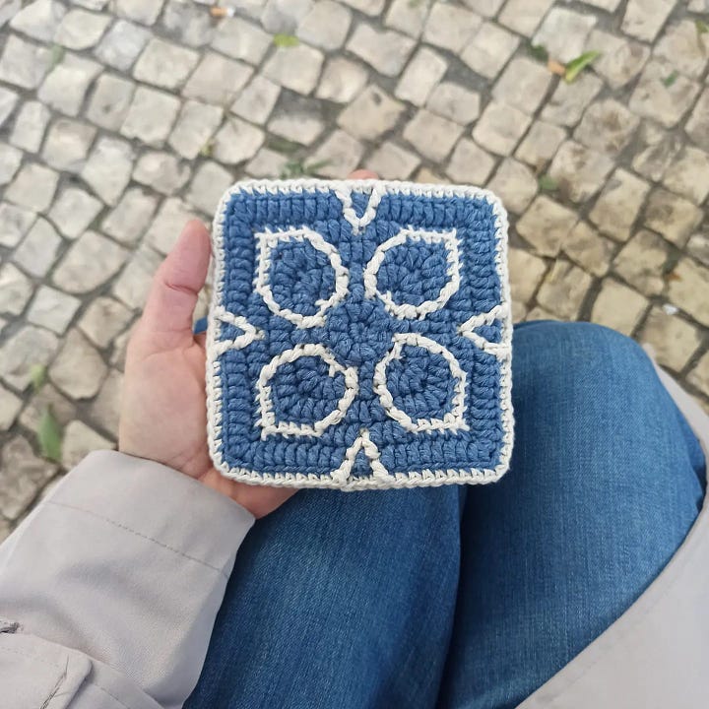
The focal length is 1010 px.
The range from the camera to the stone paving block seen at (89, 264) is 124 centimeters.
